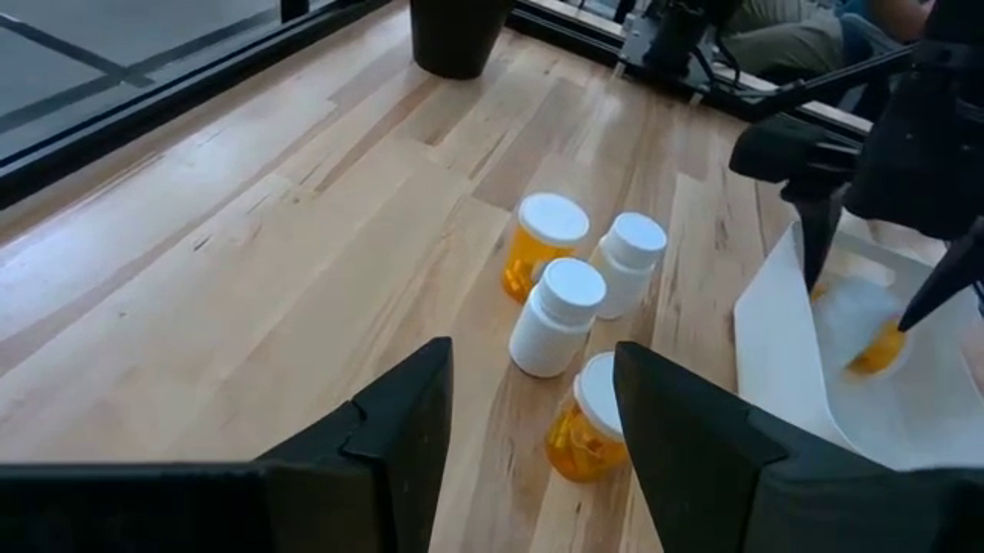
In the frame, is the white cap seen at <555, 221> left or right of the gripper jaws?
[A] left [B] right
[B] right

Does the bottle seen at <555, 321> need to move down or up in the image so that it reaches the white cap seen at <555, 221>?
[A] down [B] up
[B] up

Which horizontal direction in the frame should the gripper slide to get away from the bottle?
[A] right [B] left
[B] left

